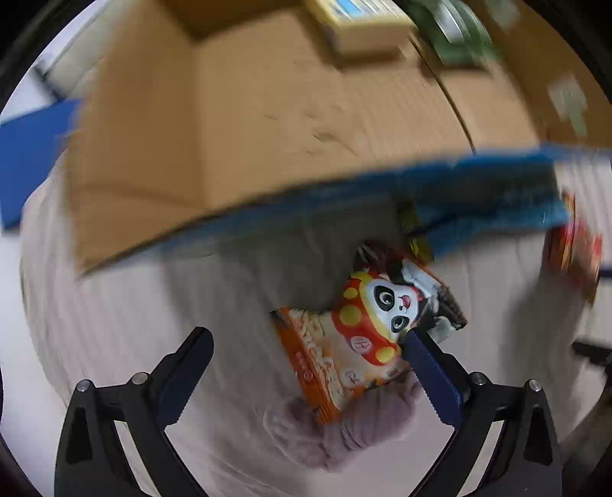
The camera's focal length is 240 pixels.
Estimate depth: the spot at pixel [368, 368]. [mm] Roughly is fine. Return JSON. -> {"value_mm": 132}
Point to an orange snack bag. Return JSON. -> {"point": [355, 340]}
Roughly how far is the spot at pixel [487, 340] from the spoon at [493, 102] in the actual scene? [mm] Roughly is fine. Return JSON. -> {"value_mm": null}
